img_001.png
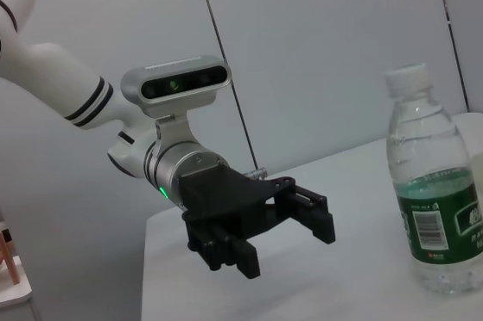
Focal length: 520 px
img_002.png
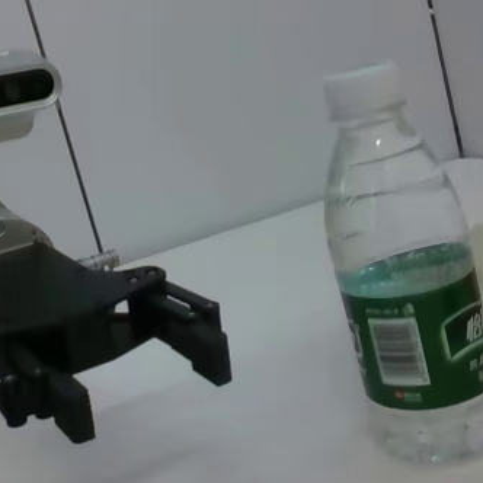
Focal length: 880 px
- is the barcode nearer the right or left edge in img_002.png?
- Right
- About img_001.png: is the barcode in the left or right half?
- Right
